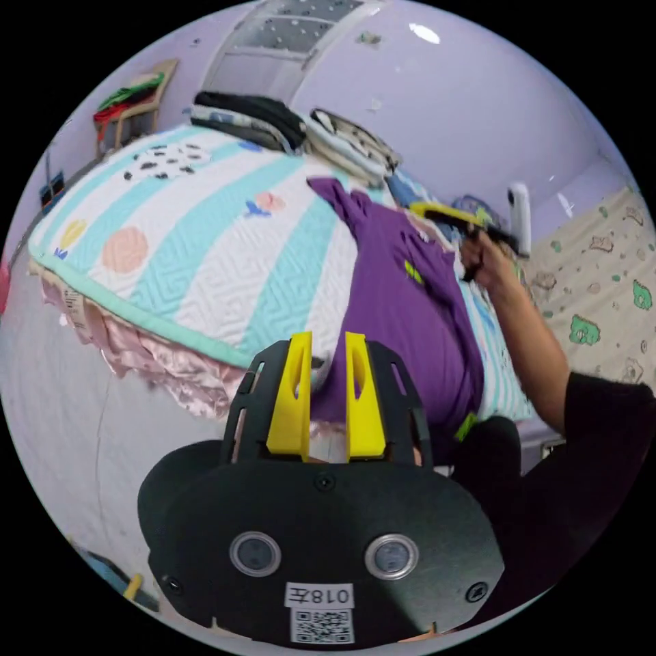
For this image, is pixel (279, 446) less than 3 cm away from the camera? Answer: no
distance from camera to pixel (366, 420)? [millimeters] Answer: 72 mm
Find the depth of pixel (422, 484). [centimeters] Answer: 4.4 cm
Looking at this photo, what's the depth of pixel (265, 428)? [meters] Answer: 0.068 m
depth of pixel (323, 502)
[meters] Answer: 0.041 m
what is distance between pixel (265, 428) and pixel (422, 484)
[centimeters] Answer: 5.9 cm
